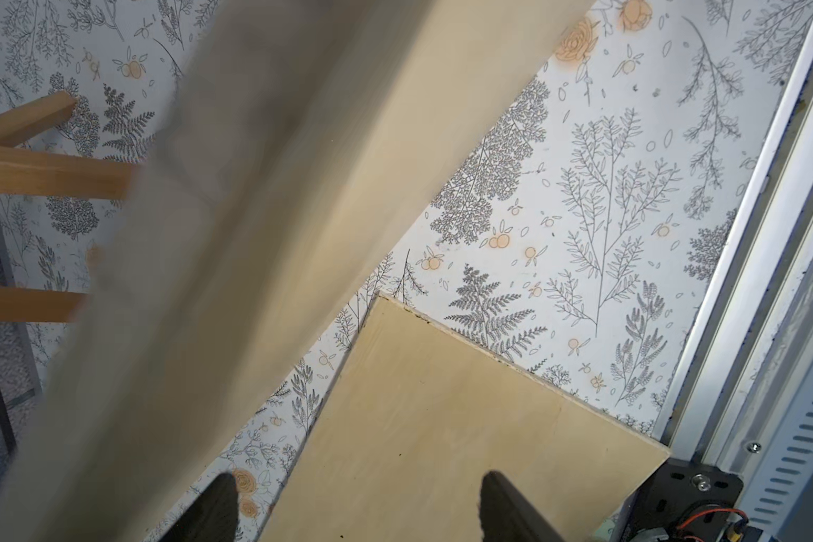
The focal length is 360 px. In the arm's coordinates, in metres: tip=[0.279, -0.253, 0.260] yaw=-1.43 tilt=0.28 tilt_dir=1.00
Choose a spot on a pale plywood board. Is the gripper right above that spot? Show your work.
Pale plywood board: pixel (435, 413)
Spot straight below the gripper: (412, 266)
Error right in the picture ≈ 0.028 m
Error up in the picture ≈ -0.142 m
Picture right, in the arm's axes = (cos(yaw), sin(yaw)) = (cos(-1.43), sin(-1.43)) = (0.140, -0.990)
Picture up, in the arm's axes = (-sin(yaw), cos(yaw)) = (0.990, 0.140)
Move = error right × picture right + error up × picture up = 0.028 × (0.140, -0.990) + (-0.142) × (0.990, 0.140) = (-0.137, -0.048) m
New position = tip + move = (0.279, -0.253) + (-0.137, -0.048) = (0.142, -0.301) m
Distance to move = √((-0.137)² + (-0.048)²) = 0.145 m
Lined up (within 0.02 m)? 0.145 ≥ 0.02, so no
